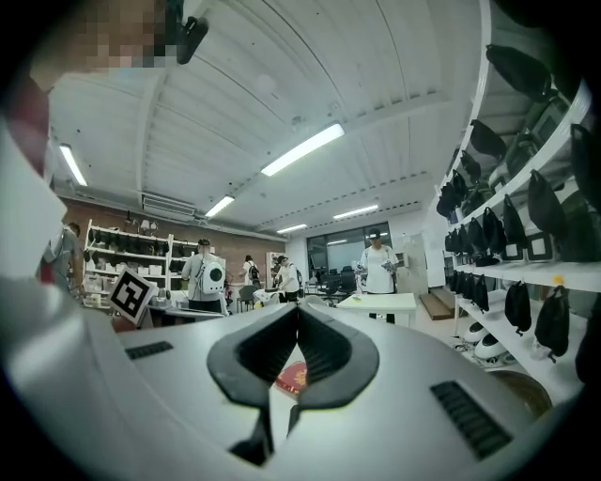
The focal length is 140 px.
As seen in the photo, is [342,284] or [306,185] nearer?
[306,185]

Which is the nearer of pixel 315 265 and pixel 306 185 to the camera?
pixel 306 185

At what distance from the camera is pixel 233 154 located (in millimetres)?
1916

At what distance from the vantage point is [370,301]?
145.7cm

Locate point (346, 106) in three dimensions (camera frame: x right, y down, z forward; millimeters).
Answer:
(542, -1497, 1265)

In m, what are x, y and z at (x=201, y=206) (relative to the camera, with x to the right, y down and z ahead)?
(-2.676, -0.795, 3.387)

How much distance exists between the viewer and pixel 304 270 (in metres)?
5.310

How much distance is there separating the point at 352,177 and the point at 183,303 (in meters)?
3.757

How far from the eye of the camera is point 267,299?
265.0cm

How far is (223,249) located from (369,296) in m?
4.345

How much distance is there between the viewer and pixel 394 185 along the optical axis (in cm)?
279.0

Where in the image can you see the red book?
(291, 380)

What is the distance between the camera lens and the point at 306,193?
3.282 metres

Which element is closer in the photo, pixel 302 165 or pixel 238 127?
pixel 238 127

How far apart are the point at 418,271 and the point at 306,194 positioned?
3808 mm

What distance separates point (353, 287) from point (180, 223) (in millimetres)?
5560

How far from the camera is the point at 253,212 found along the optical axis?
412.5 cm

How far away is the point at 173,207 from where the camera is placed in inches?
109.56
